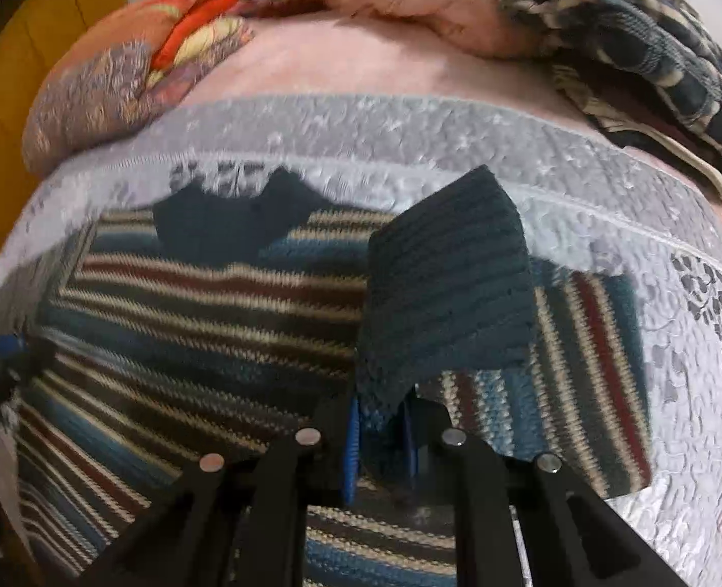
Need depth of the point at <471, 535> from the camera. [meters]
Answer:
The camera is 0.044 m from the point at <471, 535>.
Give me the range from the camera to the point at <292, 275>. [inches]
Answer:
9.0 in from the camera.
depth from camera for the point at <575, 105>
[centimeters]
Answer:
I'd estimate 32.6 cm.
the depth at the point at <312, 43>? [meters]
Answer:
Maybe 0.501 m.
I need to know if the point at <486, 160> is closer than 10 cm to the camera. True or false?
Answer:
false
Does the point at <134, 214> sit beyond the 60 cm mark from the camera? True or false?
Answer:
false
